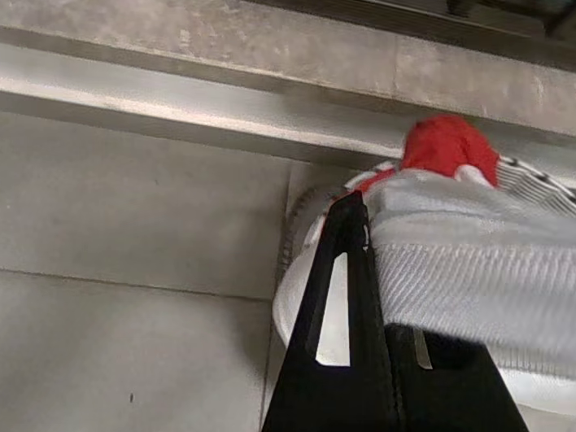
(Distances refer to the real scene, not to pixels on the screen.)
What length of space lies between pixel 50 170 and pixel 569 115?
0.747 metres

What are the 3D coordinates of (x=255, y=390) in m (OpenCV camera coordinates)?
(-0.046, 0.248, 0.754)

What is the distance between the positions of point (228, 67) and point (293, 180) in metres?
0.265

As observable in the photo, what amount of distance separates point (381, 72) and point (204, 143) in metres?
0.330

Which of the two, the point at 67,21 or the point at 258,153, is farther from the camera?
the point at 258,153

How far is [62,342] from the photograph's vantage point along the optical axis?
2.457 ft

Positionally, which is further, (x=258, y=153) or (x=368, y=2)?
(x=258, y=153)

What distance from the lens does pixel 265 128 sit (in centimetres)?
81.3

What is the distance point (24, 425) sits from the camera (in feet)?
2.332

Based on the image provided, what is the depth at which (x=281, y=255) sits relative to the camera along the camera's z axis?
2.725 ft

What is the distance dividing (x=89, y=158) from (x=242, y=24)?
1.133 ft

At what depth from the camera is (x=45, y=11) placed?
0.617 meters

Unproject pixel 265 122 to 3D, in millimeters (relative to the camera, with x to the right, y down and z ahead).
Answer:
(-32, -140, 800)

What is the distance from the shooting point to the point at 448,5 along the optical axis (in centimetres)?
63.2

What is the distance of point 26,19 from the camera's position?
2.012ft

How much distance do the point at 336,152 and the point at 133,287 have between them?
0.363 meters

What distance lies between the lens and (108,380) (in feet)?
2.427

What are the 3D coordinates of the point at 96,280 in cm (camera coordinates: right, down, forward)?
(-27.4, 9.3, 78.1)

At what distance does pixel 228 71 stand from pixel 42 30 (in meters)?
0.207

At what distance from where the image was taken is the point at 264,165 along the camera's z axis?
86.8cm
